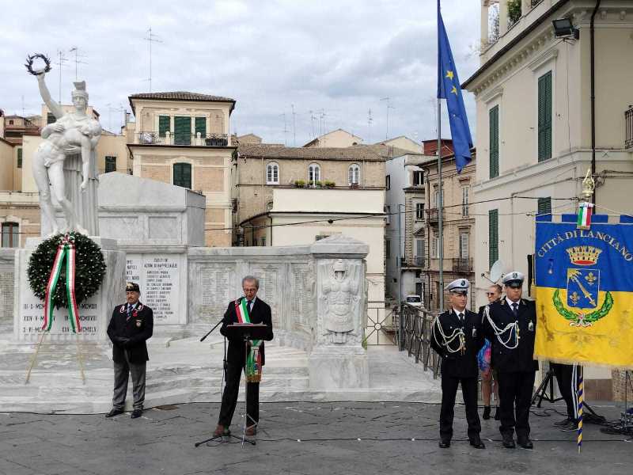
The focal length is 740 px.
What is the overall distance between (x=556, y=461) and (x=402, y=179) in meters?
48.7

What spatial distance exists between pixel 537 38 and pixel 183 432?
48.0ft

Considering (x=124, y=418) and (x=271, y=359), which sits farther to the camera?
(x=271, y=359)

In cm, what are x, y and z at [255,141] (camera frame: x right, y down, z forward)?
(-556, -882, 6762)

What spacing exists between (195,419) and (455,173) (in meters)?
38.9

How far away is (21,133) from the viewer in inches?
2208

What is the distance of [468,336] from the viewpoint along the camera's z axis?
763 centimetres

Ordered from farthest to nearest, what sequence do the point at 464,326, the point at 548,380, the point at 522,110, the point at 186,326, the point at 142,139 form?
the point at 142,139 > the point at 522,110 > the point at 186,326 > the point at 548,380 > the point at 464,326

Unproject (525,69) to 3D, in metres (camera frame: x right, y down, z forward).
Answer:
(5.71, -4.59, 20.09)

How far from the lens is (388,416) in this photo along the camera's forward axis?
9055 millimetres

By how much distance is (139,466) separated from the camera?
6.87m

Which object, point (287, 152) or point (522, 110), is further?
point (287, 152)

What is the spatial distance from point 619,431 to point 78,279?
727 cm

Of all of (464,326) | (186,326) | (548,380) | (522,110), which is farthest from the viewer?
(522,110)

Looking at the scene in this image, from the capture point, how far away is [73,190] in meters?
11.2

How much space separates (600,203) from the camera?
54.5 feet

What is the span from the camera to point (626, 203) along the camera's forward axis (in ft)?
54.7

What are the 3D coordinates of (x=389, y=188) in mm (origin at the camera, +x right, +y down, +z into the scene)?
(5802, -3920, 58406)

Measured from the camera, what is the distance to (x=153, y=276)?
545 inches

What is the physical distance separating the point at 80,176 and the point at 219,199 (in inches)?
1411

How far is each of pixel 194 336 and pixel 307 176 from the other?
132ft

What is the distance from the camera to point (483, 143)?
24.0 m
